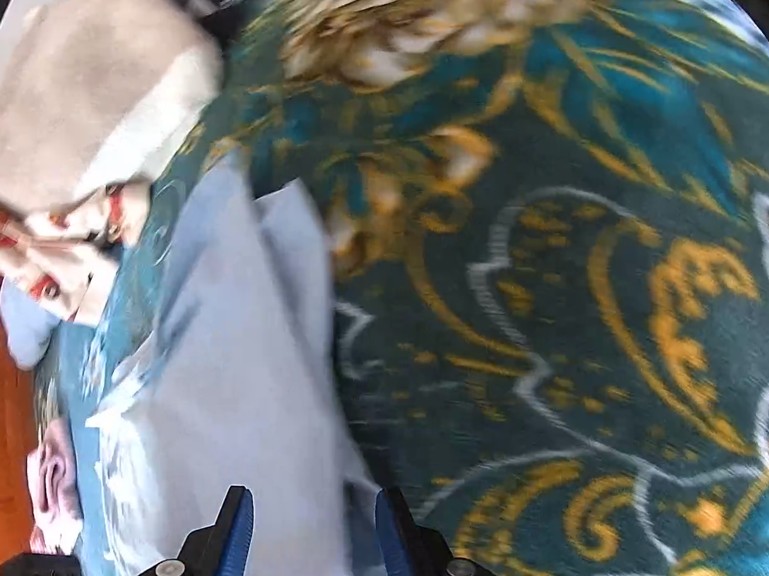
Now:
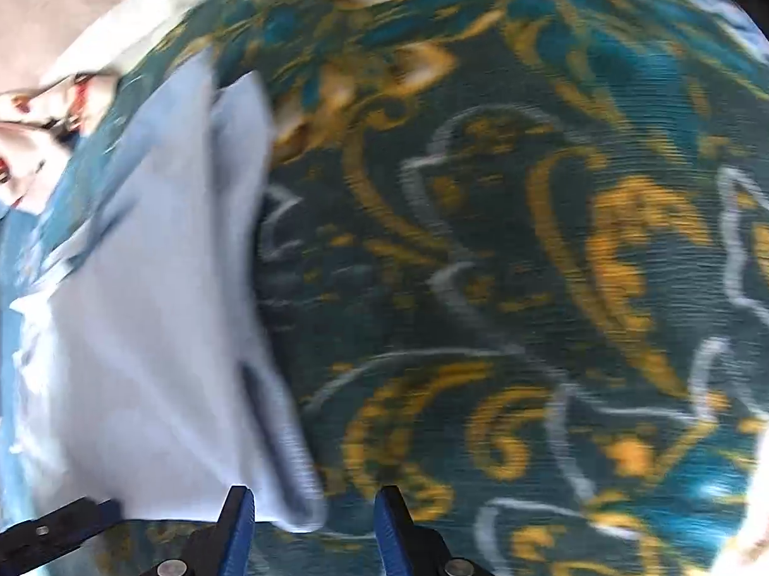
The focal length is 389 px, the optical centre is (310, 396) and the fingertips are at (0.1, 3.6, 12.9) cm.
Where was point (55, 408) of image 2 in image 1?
[149, 520]
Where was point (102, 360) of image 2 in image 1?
[192, 472]
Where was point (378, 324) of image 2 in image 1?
[471, 437]
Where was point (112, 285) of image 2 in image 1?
[192, 398]
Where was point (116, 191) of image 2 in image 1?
[174, 301]
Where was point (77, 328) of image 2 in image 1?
[160, 441]
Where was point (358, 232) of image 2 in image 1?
[438, 348]
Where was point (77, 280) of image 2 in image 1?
[154, 394]
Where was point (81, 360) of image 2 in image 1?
[172, 477]
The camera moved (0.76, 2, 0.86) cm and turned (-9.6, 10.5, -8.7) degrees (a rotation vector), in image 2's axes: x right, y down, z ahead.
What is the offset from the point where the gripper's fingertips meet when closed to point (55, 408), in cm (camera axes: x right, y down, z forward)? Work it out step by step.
Match in image 1: (149, 520)
Lens distortion: too large to triangulate
Depth ≈ 26.2 cm
Right of the camera ≈ -20.4 cm
Down from the camera ≈ 1.0 cm
From the fingertips = (right, down, depth) - fingertips = (-20.4, 1.0, 26.2) - (0.1, 3.6, 12.9) = (-20.5, -2.6, 13.3) cm
If I closed now, would that point be between the fingertips? no
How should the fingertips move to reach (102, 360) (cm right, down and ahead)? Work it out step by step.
Match in image 1: (192, 472)
Lens distortion: too large to triangulate
Depth ≈ 20.9 cm
Right of the camera ≈ -12.6 cm
Down from the camera ≈ -2.2 cm
From the fingertips = (right, down, depth) - fingertips = (-12.6, -2.2, 20.9) - (0.1, 3.6, 12.9) = (-12.7, -5.8, 8.0) cm
If I closed now, would that point be between the fingertips? no
